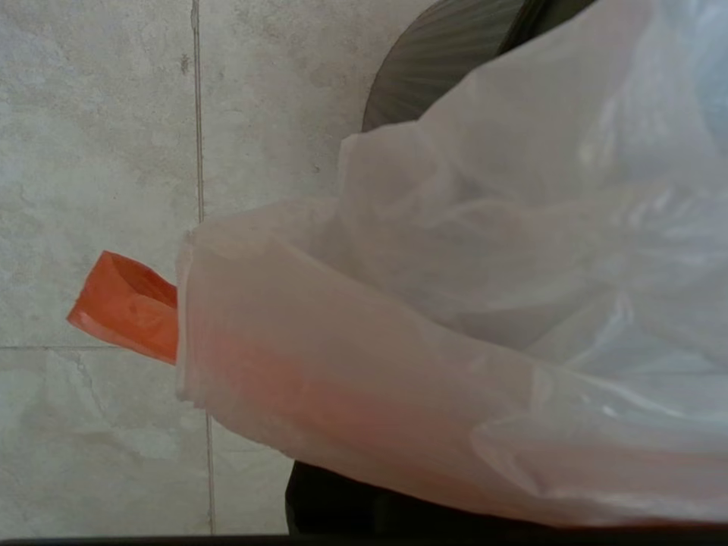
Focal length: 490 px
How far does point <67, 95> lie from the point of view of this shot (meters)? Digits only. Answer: 0.288
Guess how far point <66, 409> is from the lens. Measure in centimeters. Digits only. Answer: 37.1
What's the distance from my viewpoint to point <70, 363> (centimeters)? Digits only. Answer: 35.7
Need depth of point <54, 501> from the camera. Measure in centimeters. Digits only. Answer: 40.5
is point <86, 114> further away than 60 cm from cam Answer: no
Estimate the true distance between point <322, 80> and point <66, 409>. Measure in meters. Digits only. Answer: 0.304
